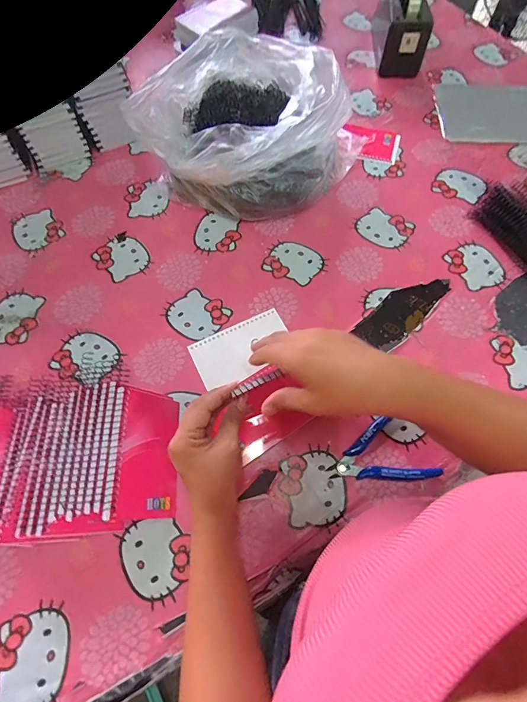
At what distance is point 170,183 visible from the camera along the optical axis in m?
0.605

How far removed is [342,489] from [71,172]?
2.187 feet

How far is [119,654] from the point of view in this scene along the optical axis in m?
0.351

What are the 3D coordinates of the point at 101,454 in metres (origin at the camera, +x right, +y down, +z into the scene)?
(-0.163, 0.105, 0.369)

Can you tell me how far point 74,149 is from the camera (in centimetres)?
63.4

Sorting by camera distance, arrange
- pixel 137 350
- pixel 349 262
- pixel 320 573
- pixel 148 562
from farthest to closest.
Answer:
pixel 349 262 → pixel 137 350 → pixel 148 562 → pixel 320 573

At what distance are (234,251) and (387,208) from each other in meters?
0.259

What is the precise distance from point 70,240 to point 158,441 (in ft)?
1.206

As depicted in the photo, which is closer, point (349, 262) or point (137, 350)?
point (137, 350)

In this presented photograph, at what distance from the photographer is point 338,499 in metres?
0.405

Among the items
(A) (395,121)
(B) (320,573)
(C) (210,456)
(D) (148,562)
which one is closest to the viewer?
(B) (320,573)

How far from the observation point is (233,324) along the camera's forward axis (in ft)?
1.665

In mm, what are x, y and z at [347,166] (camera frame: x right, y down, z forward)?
(143, -315, 624)

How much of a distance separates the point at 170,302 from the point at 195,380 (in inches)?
4.98

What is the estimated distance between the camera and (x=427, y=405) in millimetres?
288

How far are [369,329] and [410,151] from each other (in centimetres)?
37.5

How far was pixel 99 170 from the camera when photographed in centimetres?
63.6

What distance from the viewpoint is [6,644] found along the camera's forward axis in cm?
35.6

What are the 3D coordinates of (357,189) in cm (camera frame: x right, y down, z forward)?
(15.6, -26.8, 60.9)

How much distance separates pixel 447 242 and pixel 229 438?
45.5 centimetres

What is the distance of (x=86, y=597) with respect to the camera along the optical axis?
371mm

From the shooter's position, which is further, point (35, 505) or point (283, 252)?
point (283, 252)

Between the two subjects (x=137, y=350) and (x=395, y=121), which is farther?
(x=395, y=121)
